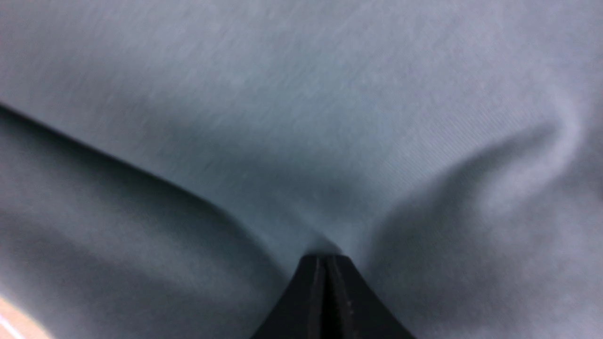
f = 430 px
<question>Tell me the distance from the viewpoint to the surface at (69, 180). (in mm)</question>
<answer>Estimated at 117 mm.</answer>
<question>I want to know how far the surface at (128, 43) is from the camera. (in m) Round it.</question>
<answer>Looks like 0.11 m.</answer>
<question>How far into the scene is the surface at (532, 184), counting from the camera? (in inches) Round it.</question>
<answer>4 in, roughly.</answer>
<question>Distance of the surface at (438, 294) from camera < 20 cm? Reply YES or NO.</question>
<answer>YES.</answer>
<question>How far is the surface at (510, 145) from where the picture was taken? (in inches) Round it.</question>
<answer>Somewhere near 4 in.</answer>
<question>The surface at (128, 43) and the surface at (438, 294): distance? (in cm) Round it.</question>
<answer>10 cm or so.</answer>
